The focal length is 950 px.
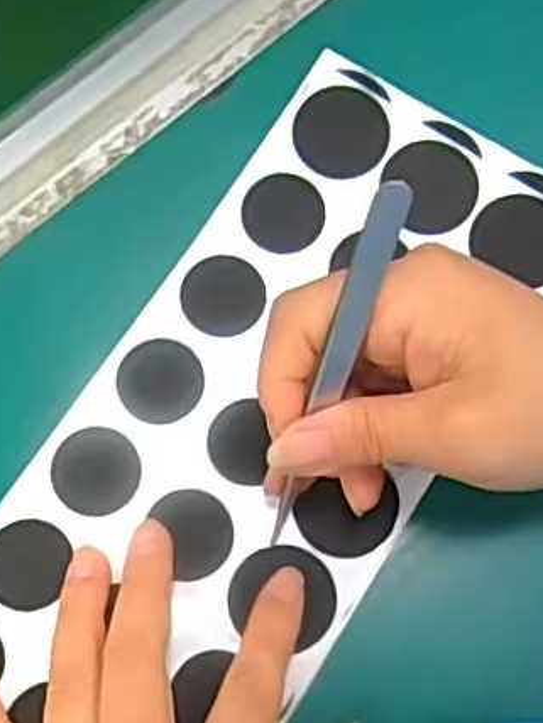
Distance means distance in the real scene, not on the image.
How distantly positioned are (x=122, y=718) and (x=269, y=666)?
0.046 metres

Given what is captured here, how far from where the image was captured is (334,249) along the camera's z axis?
34.0cm

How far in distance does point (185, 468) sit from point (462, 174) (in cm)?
14.5

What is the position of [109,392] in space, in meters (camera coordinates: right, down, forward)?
(-0.056, 0.011, 0.326)

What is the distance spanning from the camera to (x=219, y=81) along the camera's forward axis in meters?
0.364

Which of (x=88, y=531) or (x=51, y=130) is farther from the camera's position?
(x=51, y=130)

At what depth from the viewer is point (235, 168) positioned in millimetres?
347

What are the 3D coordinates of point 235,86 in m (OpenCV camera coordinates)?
(-0.013, -0.102, 0.361)

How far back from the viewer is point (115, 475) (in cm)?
31.7

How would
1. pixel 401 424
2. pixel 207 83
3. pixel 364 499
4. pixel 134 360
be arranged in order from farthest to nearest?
pixel 207 83, pixel 134 360, pixel 364 499, pixel 401 424

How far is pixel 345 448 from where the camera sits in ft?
0.871

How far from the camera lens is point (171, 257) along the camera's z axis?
0.339 m

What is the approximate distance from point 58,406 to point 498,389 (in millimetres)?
154

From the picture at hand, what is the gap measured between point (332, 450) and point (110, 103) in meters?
0.173

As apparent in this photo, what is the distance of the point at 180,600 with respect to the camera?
30.8 cm

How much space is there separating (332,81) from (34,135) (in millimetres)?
112

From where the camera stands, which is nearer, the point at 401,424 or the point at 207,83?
the point at 401,424

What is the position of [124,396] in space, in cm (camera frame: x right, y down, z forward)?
(-5.0, 1.2, 32.5)

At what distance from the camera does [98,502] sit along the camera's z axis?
31.6 centimetres

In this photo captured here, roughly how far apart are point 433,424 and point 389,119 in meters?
0.144

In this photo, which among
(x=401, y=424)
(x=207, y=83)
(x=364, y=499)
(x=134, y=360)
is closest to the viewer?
(x=401, y=424)

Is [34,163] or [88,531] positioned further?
[34,163]

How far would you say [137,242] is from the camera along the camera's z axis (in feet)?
1.124
